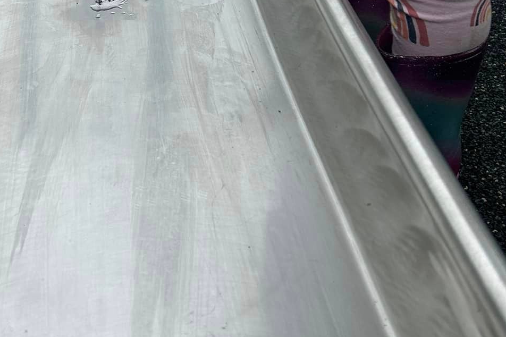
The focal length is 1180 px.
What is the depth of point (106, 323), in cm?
99.5
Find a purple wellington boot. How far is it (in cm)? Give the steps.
Position in the image: (436, 91)
Opposite edges: (388, 26), (458, 173)
Span in the image = √((458 − 388)² + (173 − 26)²) = 163 px
Physical span ≈ 16.0 cm
Distance = focal length × physical span / span in the image = 1180 × 16.0 / 163 = 115.8 cm
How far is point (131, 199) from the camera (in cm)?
110.8
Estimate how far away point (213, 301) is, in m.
1.013
